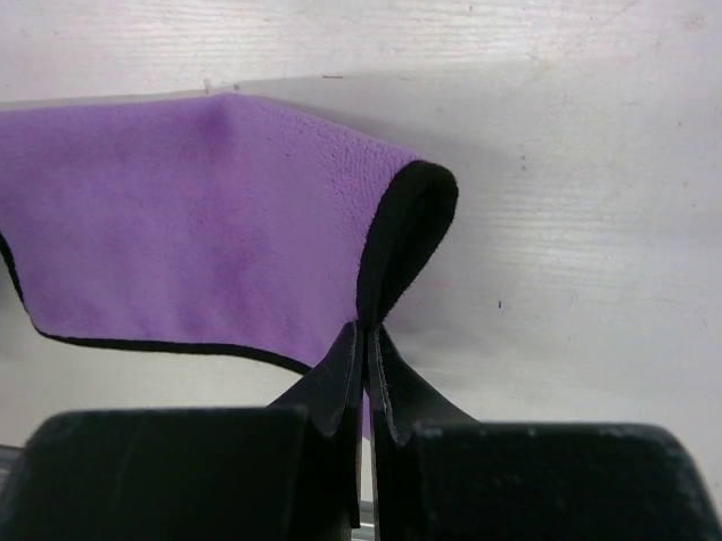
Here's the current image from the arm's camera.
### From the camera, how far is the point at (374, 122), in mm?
214 mm

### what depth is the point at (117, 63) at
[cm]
22.4 cm

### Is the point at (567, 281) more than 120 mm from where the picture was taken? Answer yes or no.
yes

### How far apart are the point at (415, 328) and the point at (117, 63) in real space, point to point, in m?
0.206 m

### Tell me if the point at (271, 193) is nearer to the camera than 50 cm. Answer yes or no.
yes

